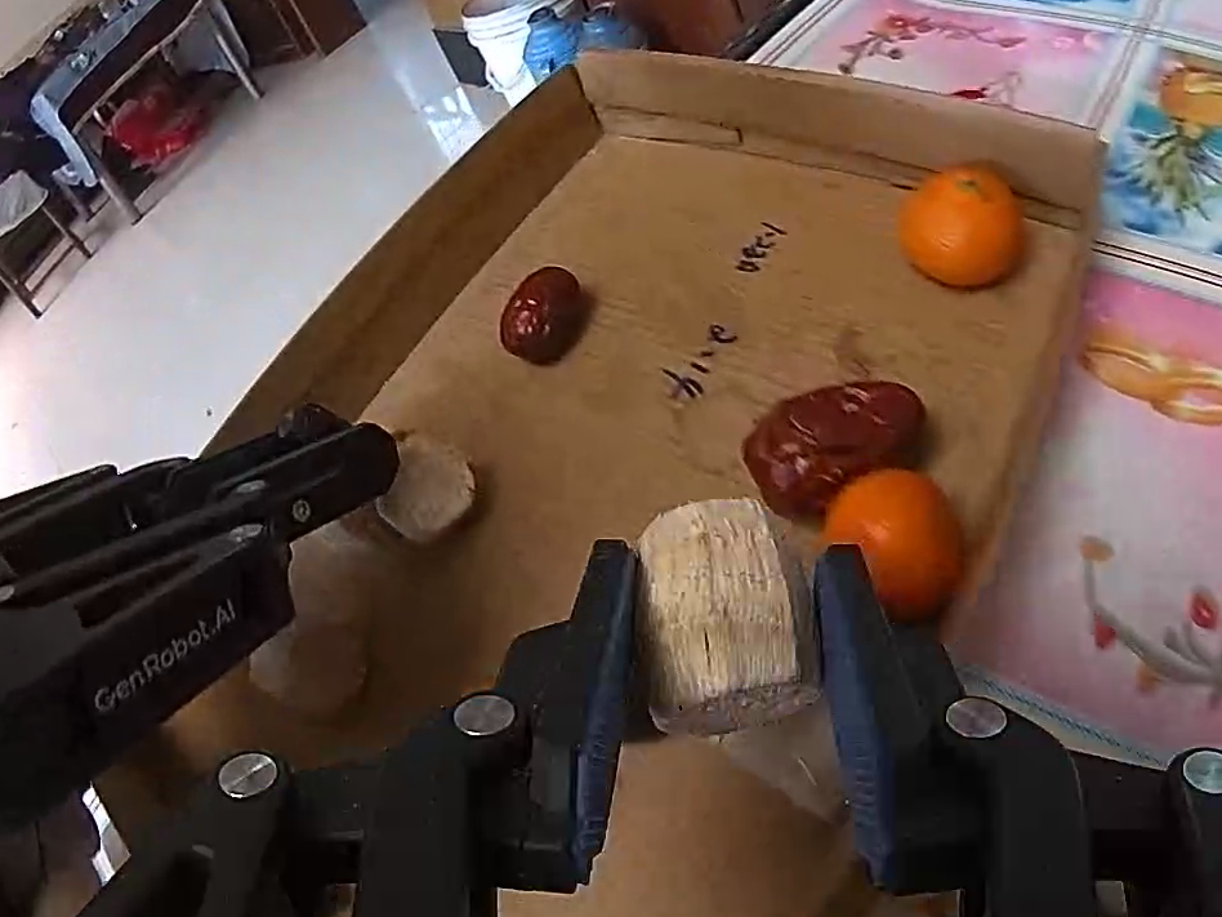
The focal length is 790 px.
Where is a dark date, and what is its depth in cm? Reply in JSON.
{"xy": [826, 436], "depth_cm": 17.4}
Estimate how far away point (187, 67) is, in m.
3.225
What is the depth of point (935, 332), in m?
0.215
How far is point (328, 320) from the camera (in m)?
0.238
